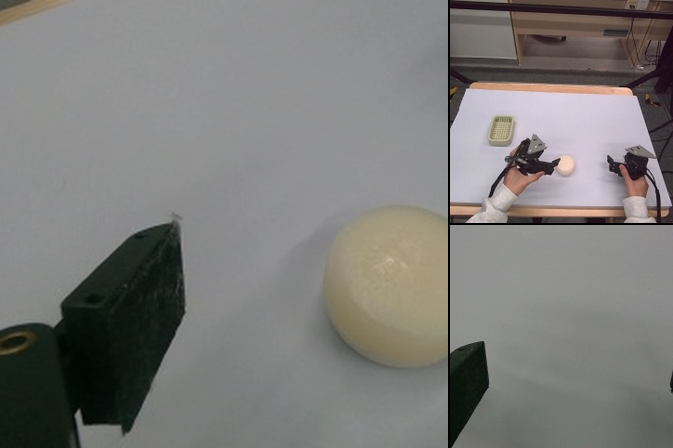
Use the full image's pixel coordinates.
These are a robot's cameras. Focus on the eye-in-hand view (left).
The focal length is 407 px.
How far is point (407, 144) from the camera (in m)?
0.251
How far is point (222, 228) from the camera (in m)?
0.212
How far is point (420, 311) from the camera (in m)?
0.150
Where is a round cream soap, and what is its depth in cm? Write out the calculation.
Position in the image: (400, 284)
Endpoints: (392, 206), (405, 365)
Size in the image = √((405 − 392)² + (365 − 206)²) = 160 px
Actual size ≈ 6.6 cm
Distance from the camera = focal length × actual size / size in the image = 407 × 6.6 / 160 = 16.8 cm
